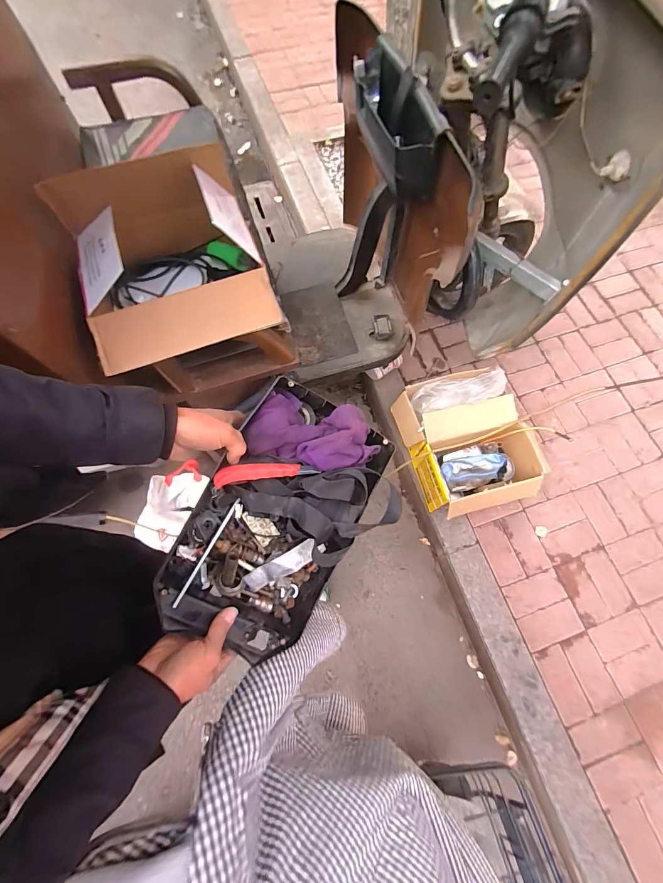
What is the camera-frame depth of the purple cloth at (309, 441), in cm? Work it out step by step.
Edge pixels: (245, 425), (379, 450)
Physical span parallel to the image plane ≈ 19.5 cm
Span in the image = √((379 − 245)² + (450 − 425)²) = 136 px
Focal length ≈ 360 px
Distance from the camera = focal length × physical span / span in the image = 360 × 19.5 / 136 = 51.6 cm
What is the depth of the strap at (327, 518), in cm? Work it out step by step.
Edge pixels: (249, 515), (398, 491)
Physical span parallel to the image plane ≈ 20.1 cm
Span in the image = √((398 − 249)² + (515 − 491)²) = 151 px
Distance from the camera = focal length × physical span / span in the image = 360 × 20.1 / 151 = 47.9 cm
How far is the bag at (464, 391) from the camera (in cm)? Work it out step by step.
Edge pixels: (410, 402), (507, 380)
Physical span parallel to the image plane ≈ 32.4 cm
Span in the image = √((507 − 410)² + (402 − 380)²) = 99 px
Distance from the camera = focal length × physical span / span in the image = 360 × 32.4 / 99 = 117.8 cm
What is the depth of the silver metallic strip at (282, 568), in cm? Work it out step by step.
Edge pixels: (244, 585), (314, 546)
Physical span parallel to the image plane ≈ 11.6 cm
Span in the image = √((314 − 244)² + (585 − 546)²) = 80 px
Distance from the camera = focal length × physical span / span in the image = 360 × 11.6 / 80 = 52.2 cm
